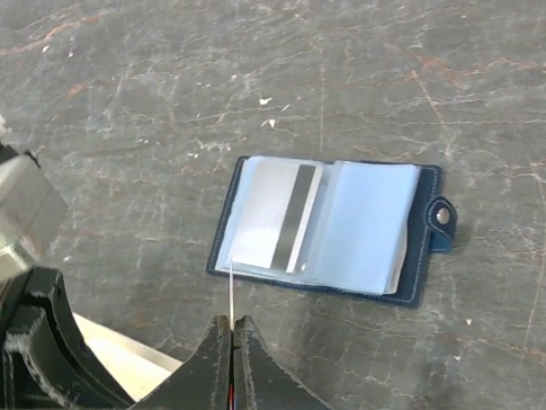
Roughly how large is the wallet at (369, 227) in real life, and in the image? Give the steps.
Physical size ≈ 17.2 cm
Endpoints: (225, 205), (452, 241)
Size in the image = √((452 − 225)² + (241 − 205)²) = 230 px
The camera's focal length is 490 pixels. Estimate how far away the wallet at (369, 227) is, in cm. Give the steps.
Depth = focal length × physical size ÷ size in the image = 490 × 17.2 ÷ 230 = 36.6 cm
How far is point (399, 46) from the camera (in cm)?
38.7
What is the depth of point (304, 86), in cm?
40.9
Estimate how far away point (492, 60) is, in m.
0.353
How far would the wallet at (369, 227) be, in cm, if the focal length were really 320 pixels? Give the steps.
Depth = focal length × physical size ÷ size in the image = 320 × 17.2 ÷ 230 = 23.9 cm
